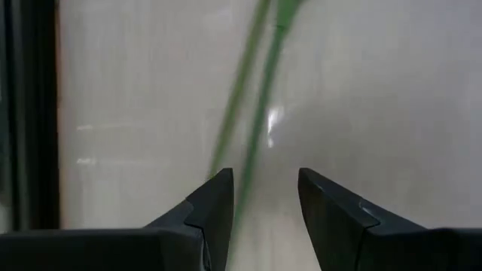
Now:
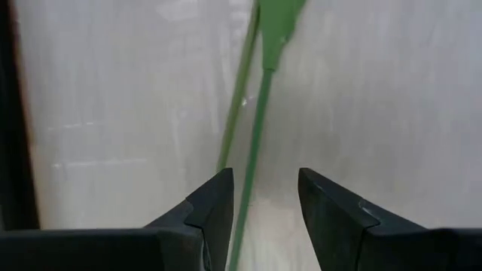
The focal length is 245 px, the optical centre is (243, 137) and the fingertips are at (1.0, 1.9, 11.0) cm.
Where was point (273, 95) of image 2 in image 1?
[282, 67]
